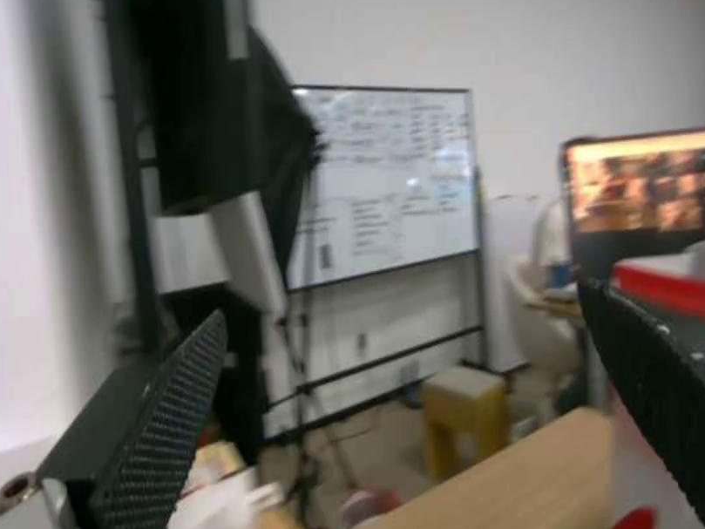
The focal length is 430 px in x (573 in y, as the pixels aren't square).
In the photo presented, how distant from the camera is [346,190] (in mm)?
2568

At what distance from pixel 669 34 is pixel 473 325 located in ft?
10.320

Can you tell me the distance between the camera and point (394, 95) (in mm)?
2729

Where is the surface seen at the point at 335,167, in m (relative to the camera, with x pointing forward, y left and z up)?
(2.531, 0.096, 0.427)

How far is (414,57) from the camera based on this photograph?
9.503 feet

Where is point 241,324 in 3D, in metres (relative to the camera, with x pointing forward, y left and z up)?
(2.225, 0.575, -0.238)

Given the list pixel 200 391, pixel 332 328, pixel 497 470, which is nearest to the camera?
pixel 200 391

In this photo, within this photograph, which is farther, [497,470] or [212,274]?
[212,274]

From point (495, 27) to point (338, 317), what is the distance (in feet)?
6.680

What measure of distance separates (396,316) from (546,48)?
209.3cm

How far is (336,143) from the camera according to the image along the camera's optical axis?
2.534m

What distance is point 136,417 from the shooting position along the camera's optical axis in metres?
0.081

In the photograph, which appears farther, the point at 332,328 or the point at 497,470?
the point at 332,328

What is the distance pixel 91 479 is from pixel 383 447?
2.574 meters

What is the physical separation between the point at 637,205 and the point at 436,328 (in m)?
1.946

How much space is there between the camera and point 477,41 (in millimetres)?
3128

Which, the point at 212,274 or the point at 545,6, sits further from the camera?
the point at 545,6

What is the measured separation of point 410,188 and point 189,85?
2211mm

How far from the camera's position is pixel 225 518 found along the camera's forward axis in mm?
489

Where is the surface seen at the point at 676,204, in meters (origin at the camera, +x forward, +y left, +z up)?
(1.356, -1.066, 0.149)

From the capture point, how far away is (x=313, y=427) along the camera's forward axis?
276.6cm

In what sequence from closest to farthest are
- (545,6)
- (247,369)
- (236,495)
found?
1. (236,495)
2. (247,369)
3. (545,6)

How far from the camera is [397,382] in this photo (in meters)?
3.070
